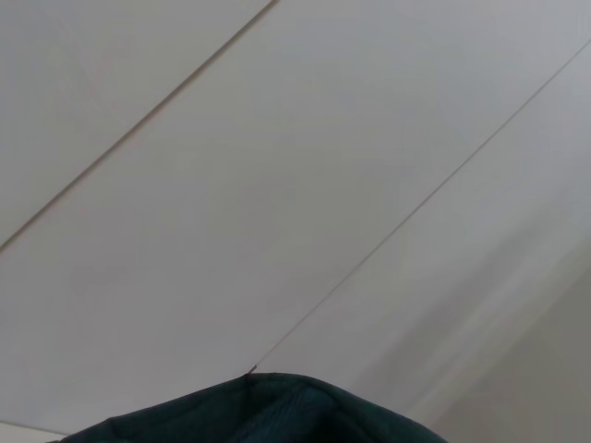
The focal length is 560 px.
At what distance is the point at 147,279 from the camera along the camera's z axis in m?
0.452

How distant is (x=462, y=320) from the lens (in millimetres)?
1111

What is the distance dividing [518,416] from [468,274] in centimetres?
83.7

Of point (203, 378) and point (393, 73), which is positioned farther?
point (203, 378)

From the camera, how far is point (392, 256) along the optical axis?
71.8 cm

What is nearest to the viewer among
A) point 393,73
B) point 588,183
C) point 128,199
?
point 128,199

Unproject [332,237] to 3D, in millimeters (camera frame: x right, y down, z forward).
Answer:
(46, 15, 591)

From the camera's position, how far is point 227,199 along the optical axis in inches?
17.77

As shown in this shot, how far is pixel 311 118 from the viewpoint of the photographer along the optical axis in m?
0.452

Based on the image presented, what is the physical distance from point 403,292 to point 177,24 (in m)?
0.581

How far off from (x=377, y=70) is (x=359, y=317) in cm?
39.8

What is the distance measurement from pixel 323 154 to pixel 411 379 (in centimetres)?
78.5

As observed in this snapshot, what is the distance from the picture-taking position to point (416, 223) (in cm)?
70.1

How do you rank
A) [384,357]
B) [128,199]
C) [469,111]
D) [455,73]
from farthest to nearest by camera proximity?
[384,357] → [469,111] → [455,73] → [128,199]

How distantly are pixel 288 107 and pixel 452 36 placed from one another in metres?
0.180

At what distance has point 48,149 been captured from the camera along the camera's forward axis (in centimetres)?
33.0

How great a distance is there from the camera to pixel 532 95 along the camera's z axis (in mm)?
682

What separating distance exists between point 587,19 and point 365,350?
0.531 metres

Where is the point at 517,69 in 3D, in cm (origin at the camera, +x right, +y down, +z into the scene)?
(24.8, -16.8, 61.8)

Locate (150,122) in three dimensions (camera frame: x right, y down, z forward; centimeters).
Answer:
(-8.8, -6.5, 36.1)

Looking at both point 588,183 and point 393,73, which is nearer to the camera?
point 393,73

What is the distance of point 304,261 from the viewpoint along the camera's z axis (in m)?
0.586
